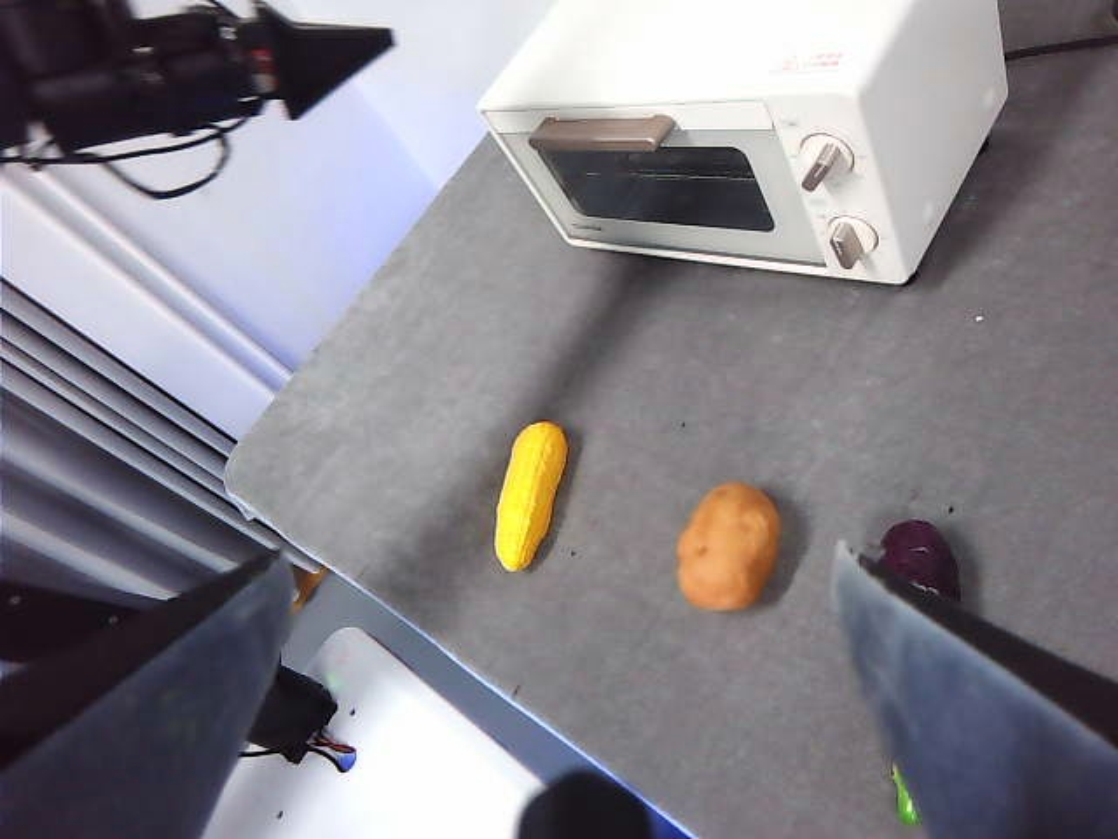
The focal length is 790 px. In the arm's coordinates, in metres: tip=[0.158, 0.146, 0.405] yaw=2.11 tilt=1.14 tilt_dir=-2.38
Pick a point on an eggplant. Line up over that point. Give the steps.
Eggplant: pixel (919, 556)
Where the gripper would land: below the picture
Offset right in the picture ≈ 0.067 m
Offset up in the picture ≈ 0.177 m
Picture right, in the arm's axes = (cos(yaw), sin(yaw)) = (cos(2.11), sin(2.11)) = (-0.513, 0.858)
Picture up, in the arm's axes = (-sin(yaw), cos(yaw)) = (-0.858, -0.513)
Move = offset right × picture right + offset up × picture up = 0.067 × (-0.513, 0.858) + 0.177 × (-0.858, -0.513) = (-0.186, -0.033) m
New position = tip + move = (0.158, 0.146) + (-0.186, -0.033) = (-0.028, 0.113) m
Length of the move = √((-0.186)² + (-0.033)²) = 0.189 m
Already lined up (within 0.02 m)? 0.189 ≥ 0.02, so no
